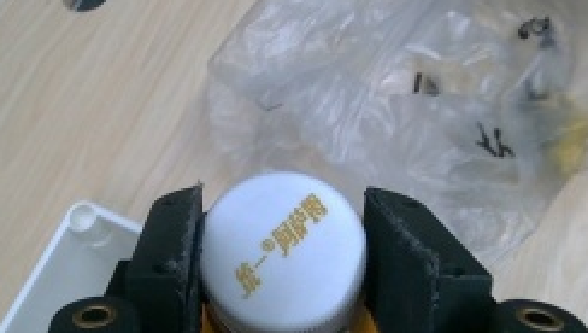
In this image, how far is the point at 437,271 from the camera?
7.5 centimetres

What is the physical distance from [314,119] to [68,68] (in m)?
0.26

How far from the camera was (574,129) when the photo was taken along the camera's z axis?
0.34 metres

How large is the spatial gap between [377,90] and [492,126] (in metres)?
0.10

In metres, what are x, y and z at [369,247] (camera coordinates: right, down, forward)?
(0.014, 0.015, 0.100)

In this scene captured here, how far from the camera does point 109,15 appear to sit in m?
0.47

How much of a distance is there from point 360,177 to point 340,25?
110 millimetres

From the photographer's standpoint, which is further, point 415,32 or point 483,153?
point 415,32

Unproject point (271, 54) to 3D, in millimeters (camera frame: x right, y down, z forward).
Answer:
(-16, -72, 345)

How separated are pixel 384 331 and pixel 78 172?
36.4 centimetres

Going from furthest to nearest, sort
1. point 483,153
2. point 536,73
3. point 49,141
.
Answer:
point 49,141, point 536,73, point 483,153

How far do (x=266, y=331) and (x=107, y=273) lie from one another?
30.0 centimetres

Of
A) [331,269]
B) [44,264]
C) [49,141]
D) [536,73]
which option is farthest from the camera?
[49,141]

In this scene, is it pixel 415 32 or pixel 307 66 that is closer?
pixel 307 66

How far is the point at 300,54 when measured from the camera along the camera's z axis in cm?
34.7

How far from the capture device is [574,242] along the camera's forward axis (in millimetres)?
363

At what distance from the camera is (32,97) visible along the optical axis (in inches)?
17.10

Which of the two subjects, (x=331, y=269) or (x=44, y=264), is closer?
(x=331, y=269)

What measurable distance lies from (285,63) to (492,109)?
0.473ft

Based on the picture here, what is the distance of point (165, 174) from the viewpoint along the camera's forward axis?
397 millimetres

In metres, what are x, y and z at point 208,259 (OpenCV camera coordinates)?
(-0.015, 0.016, 0.089)

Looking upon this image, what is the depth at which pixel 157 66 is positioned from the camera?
0.44 meters

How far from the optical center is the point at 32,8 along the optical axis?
1.566ft
